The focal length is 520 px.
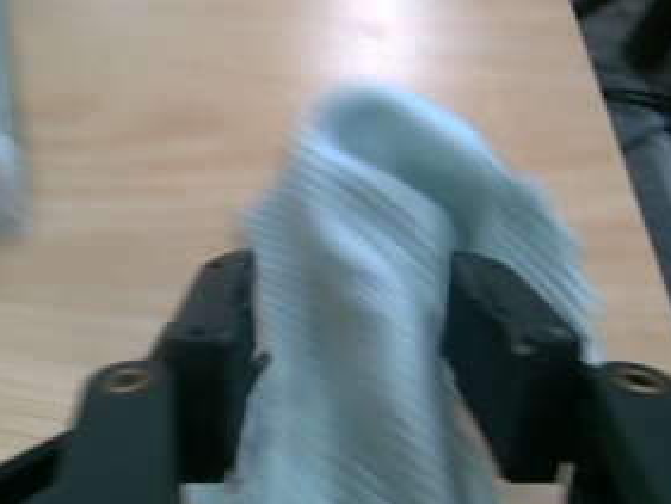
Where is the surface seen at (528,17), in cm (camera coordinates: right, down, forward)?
(9.0, -11.0, 25.0)

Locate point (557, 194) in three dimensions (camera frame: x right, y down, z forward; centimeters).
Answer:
(7.8, -2.0, 18.7)

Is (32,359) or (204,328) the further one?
(32,359)

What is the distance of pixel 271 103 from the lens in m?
0.197

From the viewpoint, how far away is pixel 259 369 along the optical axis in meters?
0.112

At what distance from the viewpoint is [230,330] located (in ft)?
0.237

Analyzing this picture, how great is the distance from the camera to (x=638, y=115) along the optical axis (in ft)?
4.337

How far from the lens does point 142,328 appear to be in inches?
5.51

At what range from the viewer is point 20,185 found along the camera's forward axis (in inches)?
6.41

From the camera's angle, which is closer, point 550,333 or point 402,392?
point 550,333

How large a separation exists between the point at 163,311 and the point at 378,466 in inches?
3.08

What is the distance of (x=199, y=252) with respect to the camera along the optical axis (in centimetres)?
15.6

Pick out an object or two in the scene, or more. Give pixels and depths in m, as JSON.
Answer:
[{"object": "cloth", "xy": [378, 218], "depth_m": 0.102}]

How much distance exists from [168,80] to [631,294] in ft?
0.587

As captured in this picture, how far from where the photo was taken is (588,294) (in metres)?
0.164

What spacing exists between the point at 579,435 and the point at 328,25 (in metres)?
0.205

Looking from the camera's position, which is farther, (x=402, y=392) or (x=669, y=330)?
(x=669, y=330)

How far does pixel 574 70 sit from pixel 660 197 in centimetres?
113.6
